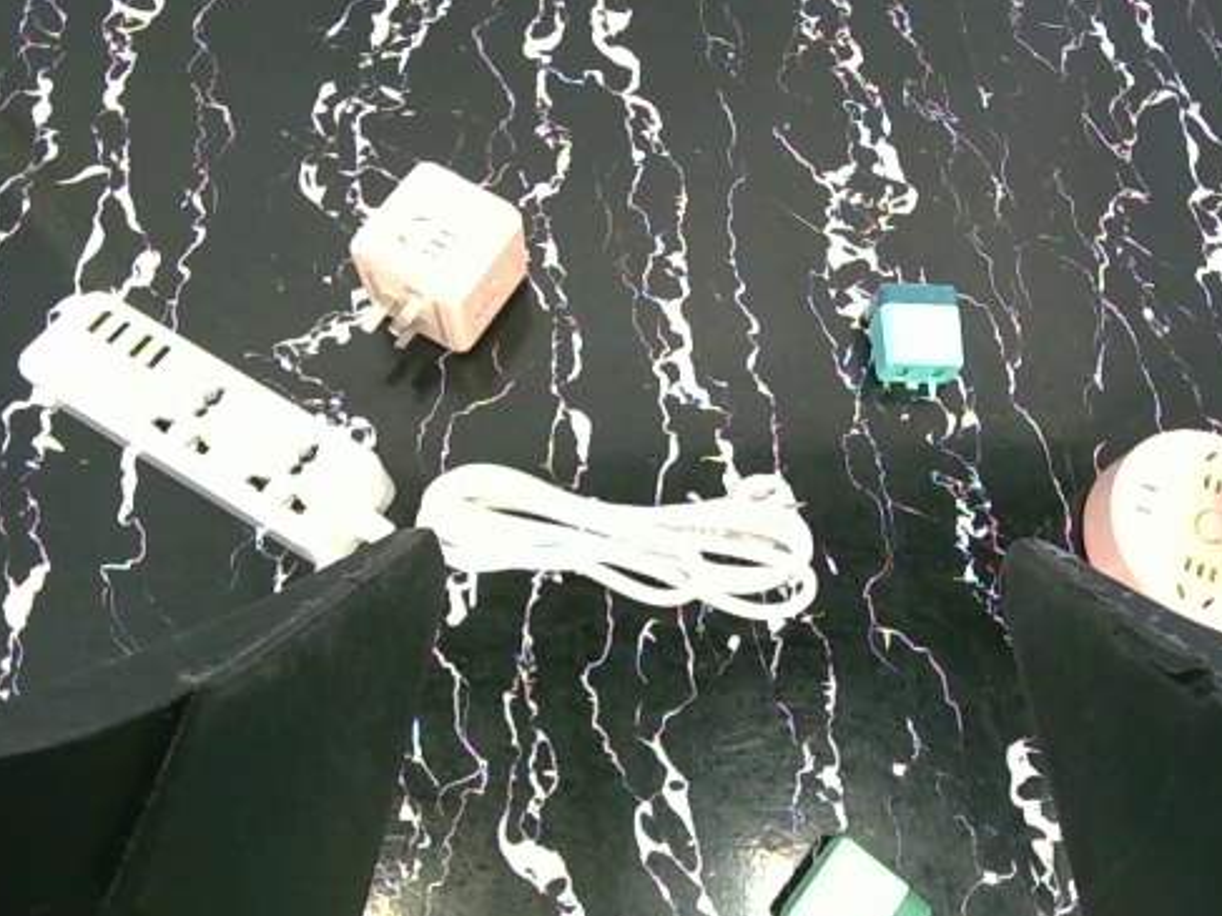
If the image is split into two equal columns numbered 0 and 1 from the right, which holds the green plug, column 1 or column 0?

column 0

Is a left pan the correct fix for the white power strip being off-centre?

yes

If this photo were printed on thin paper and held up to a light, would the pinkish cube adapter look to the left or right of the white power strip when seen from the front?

right

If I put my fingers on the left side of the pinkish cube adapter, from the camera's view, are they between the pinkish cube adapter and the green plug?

no

